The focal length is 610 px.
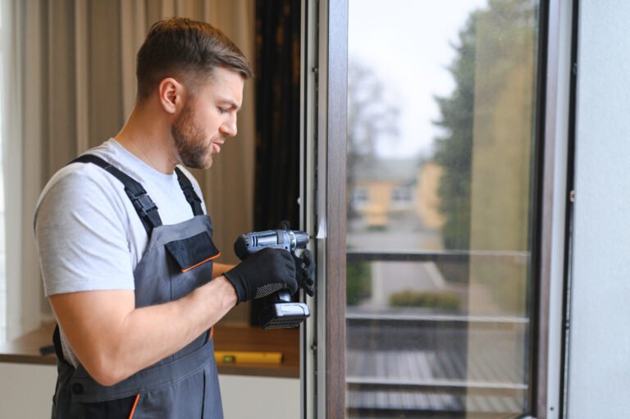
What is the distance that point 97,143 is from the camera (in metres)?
2.82

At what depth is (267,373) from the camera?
7.31ft

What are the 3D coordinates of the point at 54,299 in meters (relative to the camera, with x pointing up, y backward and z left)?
(-0.14, -0.94, 0.41)

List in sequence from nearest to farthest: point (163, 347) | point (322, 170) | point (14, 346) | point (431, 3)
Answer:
point (163, 347) < point (322, 170) < point (431, 3) < point (14, 346)

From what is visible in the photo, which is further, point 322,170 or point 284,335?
point 284,335

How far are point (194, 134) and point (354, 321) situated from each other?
1.77ft

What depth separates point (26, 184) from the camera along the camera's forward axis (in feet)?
9.18

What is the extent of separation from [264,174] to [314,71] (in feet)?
5.27

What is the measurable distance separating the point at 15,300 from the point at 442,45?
2331mm

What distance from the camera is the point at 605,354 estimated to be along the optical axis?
1651 millimetres

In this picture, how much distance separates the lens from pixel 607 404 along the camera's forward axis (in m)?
1.66

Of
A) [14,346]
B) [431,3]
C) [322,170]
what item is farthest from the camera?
[14,346]

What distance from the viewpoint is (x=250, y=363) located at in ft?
7.49

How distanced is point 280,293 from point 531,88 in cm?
87

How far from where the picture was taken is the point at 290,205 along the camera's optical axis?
2.76 metres

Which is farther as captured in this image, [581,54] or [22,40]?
[22,40]

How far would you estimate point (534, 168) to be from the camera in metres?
1.55

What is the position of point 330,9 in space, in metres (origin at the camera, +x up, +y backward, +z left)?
(0.38, -1.15, -0.03)

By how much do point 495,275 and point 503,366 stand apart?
25cm

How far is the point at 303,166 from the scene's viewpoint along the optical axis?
3.98ft

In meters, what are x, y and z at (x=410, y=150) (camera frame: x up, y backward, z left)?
(0.14, -1.46, -0.23)

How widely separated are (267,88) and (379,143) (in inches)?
57.3

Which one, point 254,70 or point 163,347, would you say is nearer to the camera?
point 163,347
